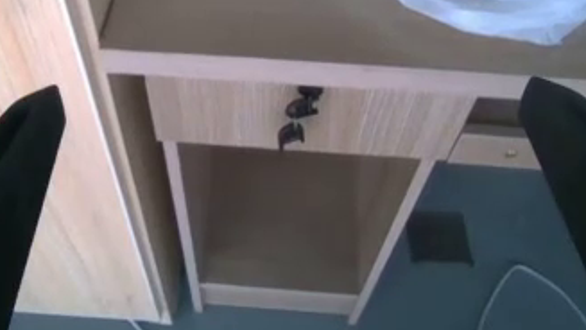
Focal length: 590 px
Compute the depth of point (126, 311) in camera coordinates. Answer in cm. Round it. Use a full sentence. Point (126, 311) has a depth from the camera of 104 centimetres.
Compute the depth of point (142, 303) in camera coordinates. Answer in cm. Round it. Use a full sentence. Along the camera's viewing axis, point (142, 303) is 100 centimetres out.
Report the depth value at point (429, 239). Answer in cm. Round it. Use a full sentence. The camera is separated from point (429, 239) by 122 centimetres.
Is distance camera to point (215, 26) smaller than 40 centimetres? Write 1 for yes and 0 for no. 0
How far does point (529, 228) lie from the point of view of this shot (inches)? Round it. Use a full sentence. Along the camera's viewing axis, point (529, 228) is 50 inches out.
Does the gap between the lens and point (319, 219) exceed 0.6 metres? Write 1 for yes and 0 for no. 1
